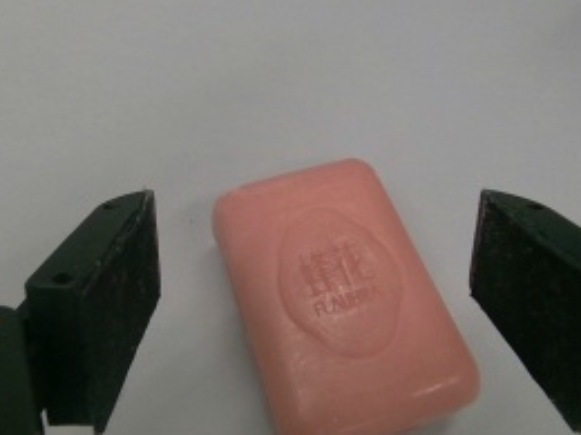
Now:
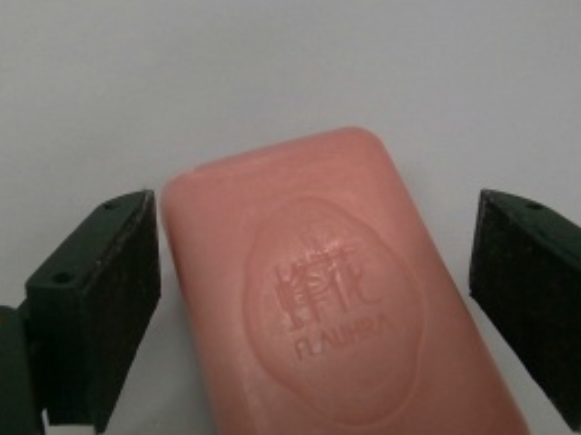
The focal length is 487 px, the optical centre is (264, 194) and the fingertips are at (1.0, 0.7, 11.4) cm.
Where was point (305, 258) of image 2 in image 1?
[320, 249]
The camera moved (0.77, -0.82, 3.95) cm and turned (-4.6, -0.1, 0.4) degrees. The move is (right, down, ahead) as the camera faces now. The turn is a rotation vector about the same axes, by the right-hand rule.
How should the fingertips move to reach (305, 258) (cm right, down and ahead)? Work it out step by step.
Match in image 1: (320, 249)
Lens distortion: small
Corrected for the turn = (320, 249) rotated by (4.6, 0.1, -0.4) degrees = (321, 209)
Disparity in y = 209 - 258 = -49 px
Pixels from centre = 209 - 194 = 15 px
Depth = (focal length * move down - pixels from centre * move ahead) / disparity = (487 * (-0.82) - 15 * 3.95) / (-49) = (-399.34 - 59.25) / (-49) = -458.59 / (-49) = 9.4 cm
Right of the camera = (x - centre x) * depth / focal length = (305 - 264) * 9.4 / 487 = 0.8 cm
Down from the camera = (y - centre y) * depth / focal length = (258 - 194) * 9.4 / 487 = 1.2 cm
Offset = (right, down, depth) - fingertips = (0.8, 1.2, 9.4) - (1.0, 0.7, 11.4) = (-0.2, 0.5, -2.0) cm
Between the fingers? yes
